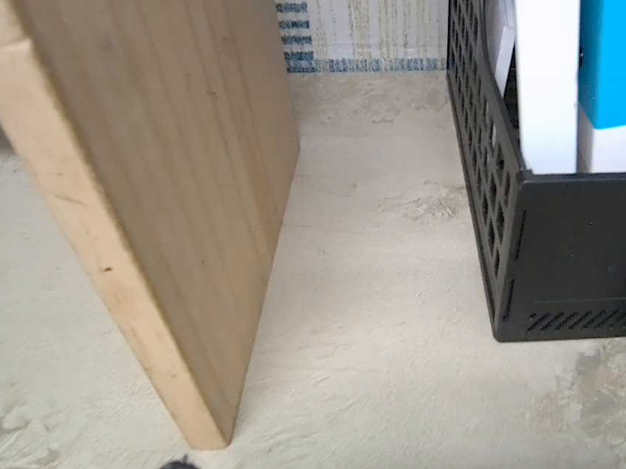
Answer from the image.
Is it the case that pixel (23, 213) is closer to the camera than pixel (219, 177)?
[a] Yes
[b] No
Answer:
[b] No
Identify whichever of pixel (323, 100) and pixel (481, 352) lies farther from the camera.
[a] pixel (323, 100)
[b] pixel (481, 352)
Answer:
[a] pixel (323, 100)
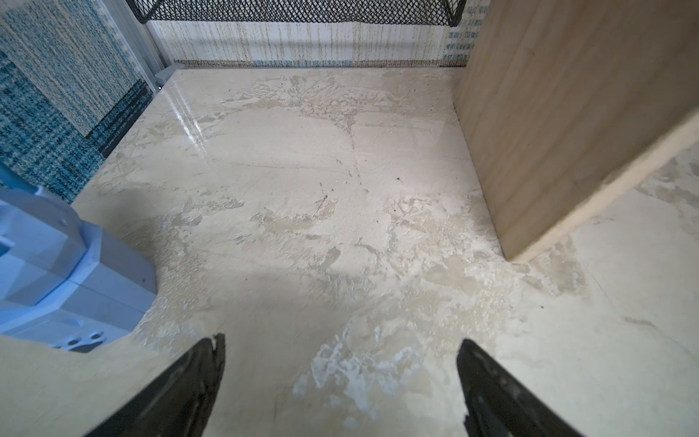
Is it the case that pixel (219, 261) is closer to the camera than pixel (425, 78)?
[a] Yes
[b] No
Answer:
[a] Yes
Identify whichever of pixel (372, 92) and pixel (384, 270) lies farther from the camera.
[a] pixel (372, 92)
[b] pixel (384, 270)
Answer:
[a] pixel (372, 92)
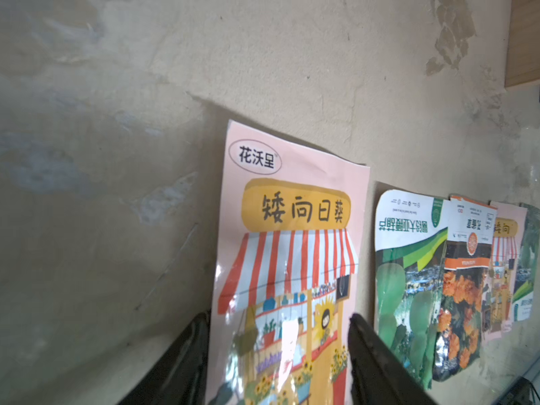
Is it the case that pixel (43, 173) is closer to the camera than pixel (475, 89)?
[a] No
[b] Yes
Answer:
[b] Yes
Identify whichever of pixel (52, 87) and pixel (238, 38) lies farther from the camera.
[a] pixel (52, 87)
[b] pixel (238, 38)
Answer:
[b] pixel (238, 38)
